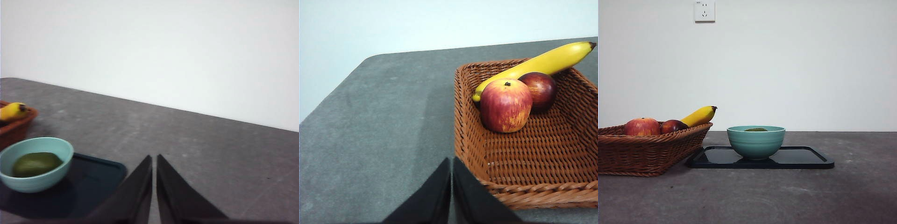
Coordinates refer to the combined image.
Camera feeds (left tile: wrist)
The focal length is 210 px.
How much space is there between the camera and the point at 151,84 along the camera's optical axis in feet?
2.467

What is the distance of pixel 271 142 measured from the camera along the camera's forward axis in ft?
1.983

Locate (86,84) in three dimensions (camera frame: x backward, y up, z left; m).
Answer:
(-0.826, 0.107, 0.259)

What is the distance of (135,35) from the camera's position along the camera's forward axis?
702mm

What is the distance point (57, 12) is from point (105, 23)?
18.8 centimetres

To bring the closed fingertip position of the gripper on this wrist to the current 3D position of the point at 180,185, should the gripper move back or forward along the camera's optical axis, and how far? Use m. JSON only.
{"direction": "back", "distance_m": 0.037}

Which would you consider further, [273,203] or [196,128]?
[196,128]

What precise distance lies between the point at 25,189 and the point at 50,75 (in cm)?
62.6

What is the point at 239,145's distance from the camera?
578 millimetres

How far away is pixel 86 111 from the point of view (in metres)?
0.683

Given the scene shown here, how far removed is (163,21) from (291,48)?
37.8 cm

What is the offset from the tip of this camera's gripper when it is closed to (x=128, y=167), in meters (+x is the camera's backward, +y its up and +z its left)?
(-0.332, -0.090, 0.054)

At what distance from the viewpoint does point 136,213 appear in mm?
73

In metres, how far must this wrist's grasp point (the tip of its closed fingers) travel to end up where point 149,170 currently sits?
0.022

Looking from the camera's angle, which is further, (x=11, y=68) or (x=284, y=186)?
(x=11, y=68)

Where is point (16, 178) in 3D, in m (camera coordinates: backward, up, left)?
(-0.318, -0.102, 0.206)

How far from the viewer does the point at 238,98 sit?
0.690 m

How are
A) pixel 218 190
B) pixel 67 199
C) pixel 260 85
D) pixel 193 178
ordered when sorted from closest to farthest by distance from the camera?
pixel 67 199 < pixel 218 190 < pixel 193 178 < pixel 260 85

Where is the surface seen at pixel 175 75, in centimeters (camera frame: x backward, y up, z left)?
(-71.6, 12.4, -7.7)

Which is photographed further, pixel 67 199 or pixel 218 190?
pixel 218 190

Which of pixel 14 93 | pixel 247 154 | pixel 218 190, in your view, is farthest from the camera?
pixel 14 93

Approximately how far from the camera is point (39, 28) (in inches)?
31.07

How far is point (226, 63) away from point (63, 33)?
0.583 meters

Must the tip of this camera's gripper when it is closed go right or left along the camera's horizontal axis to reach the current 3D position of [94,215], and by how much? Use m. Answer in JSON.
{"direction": "left", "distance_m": 0.020}

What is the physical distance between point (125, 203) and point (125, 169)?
0.374 m

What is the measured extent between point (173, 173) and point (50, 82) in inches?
35.29

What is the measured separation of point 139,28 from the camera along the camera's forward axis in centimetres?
68.9
